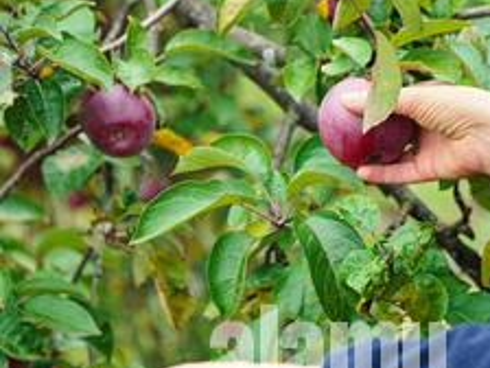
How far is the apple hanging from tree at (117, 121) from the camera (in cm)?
254.5
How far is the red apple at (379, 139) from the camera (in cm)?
235.7
